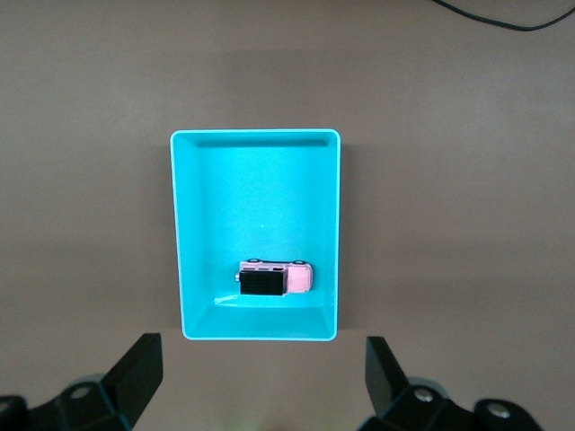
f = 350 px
**Depth to the bin at [194, 233], please. I need it in cm. Answer in JSON.**
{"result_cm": 56.6}

**what's the real distance the bin at [194, 233] to the point at [241, 42]
I need it in cm. Answer in JSON.**
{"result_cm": 31.3}

**Distance of the point at [161, 286] from the lens, in cm? Answer in JSON.**
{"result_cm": 62.0}

**Please tell me the depth of the point at [37, 300] as seen from the camera. I need it in cm. Answer in JSON.**
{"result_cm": 63.3}

**When you look at this picture and think about how far things are from the camera, which would you say is nearer, the point at [545, 66] or the point at [76, 326]? Answer in JSON.**
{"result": "point at [545, 66]"}

**So how far away from us is the point at [419, 322] in this picture, in cm? Answer in JSON.**
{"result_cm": 61.1}

**camera to the point at [489, 261] distance pls
I need it in cm. Answer in JSON.**
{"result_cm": 59.0}

